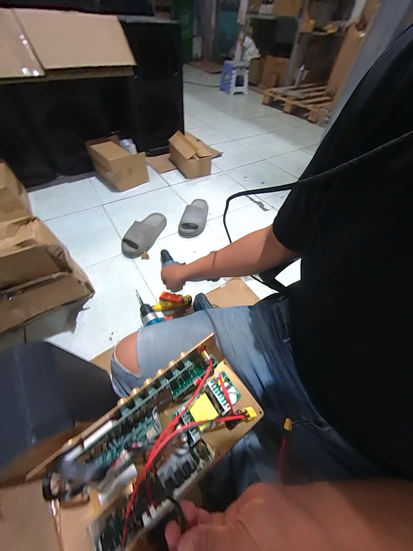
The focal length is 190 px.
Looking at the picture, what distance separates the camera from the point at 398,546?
0.549 ft

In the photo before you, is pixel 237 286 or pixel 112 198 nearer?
pixel 237 286

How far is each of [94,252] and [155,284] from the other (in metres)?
0.328

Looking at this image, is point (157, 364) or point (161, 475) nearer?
point (161, 475)

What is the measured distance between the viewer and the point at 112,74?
94.7cm

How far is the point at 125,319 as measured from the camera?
2.212 ft

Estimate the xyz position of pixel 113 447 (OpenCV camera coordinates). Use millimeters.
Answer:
(-149, 274, 307)

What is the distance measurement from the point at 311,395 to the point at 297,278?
0.406m

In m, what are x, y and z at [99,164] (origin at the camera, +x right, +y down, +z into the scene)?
(-0.644, -0.668, 1.160)

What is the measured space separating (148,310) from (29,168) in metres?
1.331

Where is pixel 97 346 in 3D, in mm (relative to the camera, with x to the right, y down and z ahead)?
(-341, 223, 604)

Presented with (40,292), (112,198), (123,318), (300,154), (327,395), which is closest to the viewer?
(327,395)

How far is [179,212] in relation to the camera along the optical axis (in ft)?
3.697

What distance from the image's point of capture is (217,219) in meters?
1.025

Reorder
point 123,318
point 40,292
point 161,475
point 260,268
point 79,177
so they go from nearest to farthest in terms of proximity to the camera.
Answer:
point 161,475
point 260,268
point 40,292
point 123,318
point 79,177

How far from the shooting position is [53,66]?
0.833 metres

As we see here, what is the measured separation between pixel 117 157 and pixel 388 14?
4.093 ft

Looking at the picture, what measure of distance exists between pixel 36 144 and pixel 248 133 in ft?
5.678

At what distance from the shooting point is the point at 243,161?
4.941 ft

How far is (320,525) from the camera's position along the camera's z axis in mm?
178

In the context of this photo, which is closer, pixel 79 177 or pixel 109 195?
pixel 109 195

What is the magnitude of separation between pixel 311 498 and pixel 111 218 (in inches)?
43.93

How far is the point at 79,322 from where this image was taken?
65.2 cm
